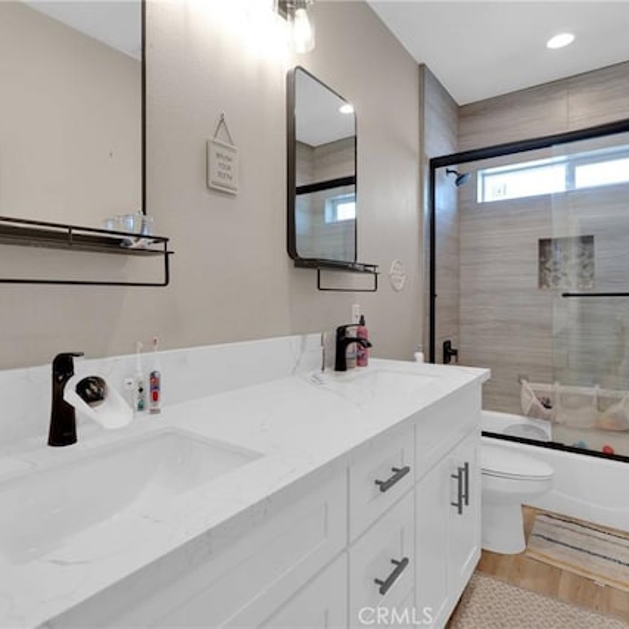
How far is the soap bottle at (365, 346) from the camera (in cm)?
180.3
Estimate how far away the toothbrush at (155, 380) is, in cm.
105.7
